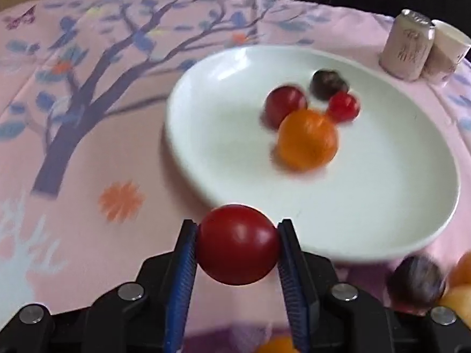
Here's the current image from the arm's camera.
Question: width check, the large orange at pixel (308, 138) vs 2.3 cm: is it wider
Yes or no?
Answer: yes

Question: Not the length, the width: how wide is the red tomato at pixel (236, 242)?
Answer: 2.8 cm

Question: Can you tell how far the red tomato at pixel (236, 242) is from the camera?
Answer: 10.3 cm

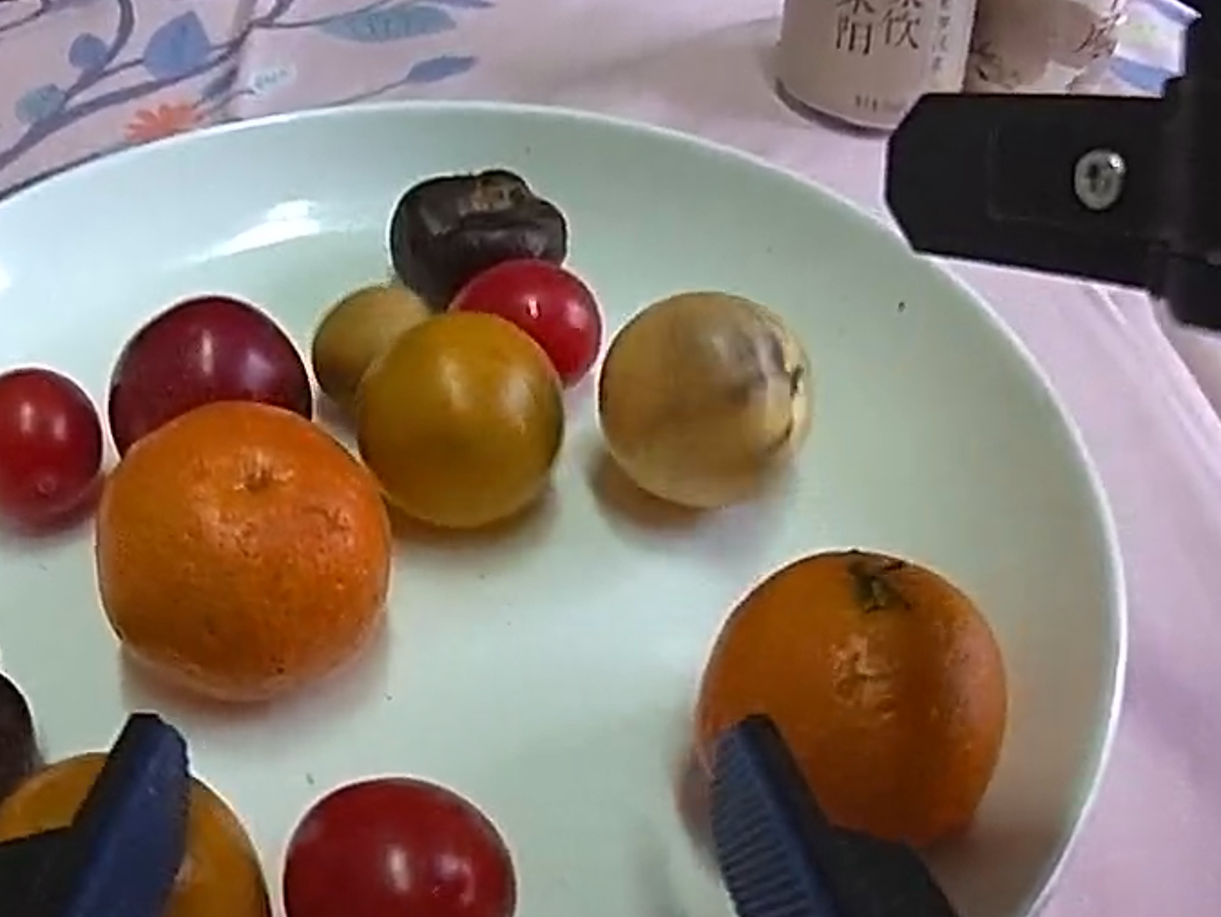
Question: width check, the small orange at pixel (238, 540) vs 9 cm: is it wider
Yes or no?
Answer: no

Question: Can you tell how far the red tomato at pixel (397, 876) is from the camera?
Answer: 12.8 cm

